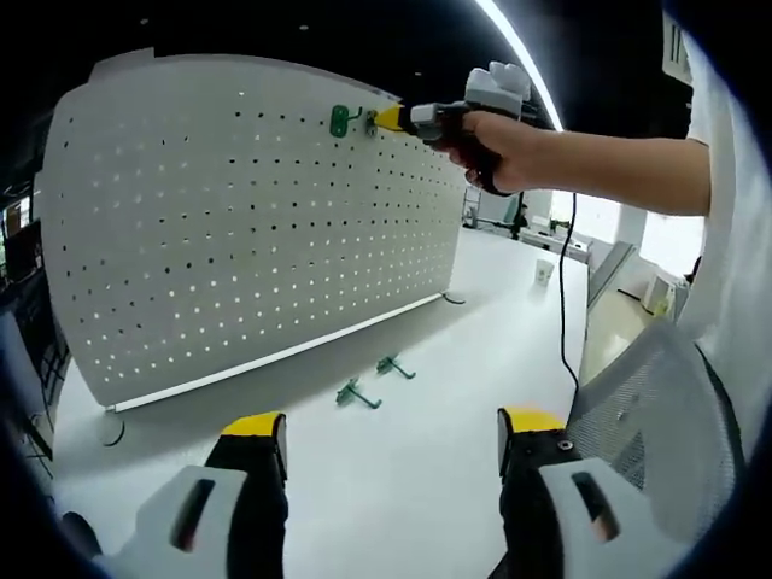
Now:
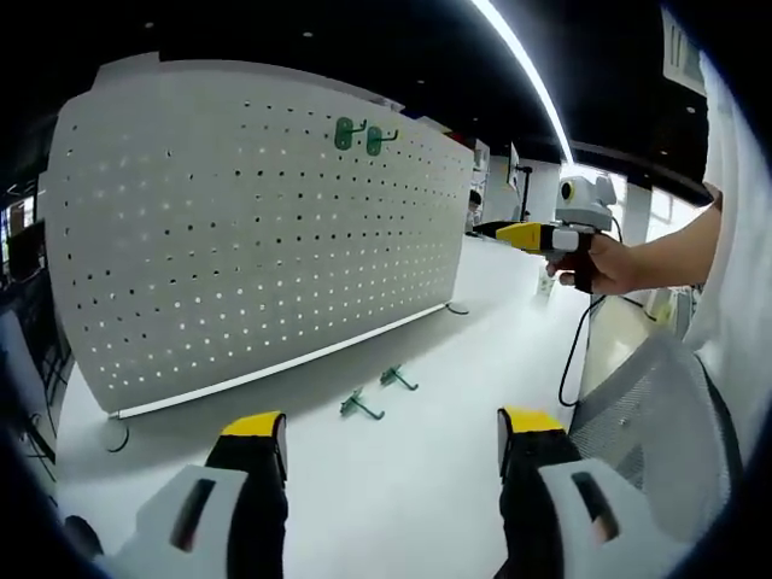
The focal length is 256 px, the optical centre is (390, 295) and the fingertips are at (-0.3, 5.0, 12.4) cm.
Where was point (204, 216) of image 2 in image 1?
[199, 204]
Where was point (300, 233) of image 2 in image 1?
[296, 220]
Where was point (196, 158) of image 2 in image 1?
[192, 146]
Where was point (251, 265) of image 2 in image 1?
[246, 253]
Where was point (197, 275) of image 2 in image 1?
[191, 263]
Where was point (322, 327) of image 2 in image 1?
[318, 316]
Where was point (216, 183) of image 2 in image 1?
[211, 171]
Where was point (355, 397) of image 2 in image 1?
[351, 385]
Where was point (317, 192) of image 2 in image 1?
[313, 179]
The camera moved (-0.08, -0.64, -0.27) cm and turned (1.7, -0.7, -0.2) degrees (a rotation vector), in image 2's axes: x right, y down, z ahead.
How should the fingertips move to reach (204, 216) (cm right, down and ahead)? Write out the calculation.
Match in image 1: (199, 204)
Lens distortion: too large to triangulate
Estimated depth ≈ 19.6 cm
Right of the camera ≈ -18.5 cm
Down from the camera ≈ -7.8 cm
Offset = (right, down, depth) − fingertips = (-18.5, -7.8, 19.6) − (-0.3, 5.0, 12.4) = (-18.2, -12.8, 7.2) cm
If I closed now, would that point be between the fingertips? no
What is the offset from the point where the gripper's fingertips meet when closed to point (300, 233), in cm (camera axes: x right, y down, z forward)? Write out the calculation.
Match in image 1: (296, 220)
Lens distortion: small
Without the rotation = (296, 220) rotated by (-1.7, 0.7, 0.2) degrees = (301, 228)
Parallax in y = 228 − 233 = -5 px, too small to triangulate
Estimated depth ≈ 28.7 cm
Right of the camera ≈ -10.7 cm
Down from the camera ≈ -7.4 cm
Offset = (right, down, depth) − fingertips = (-10.7, -7.4, 28.7) − (-0.3, 5.0, 12.4) = (-10.4, -12.4, 16.3) cm
If I closed now, would that point be between the fingertips? no
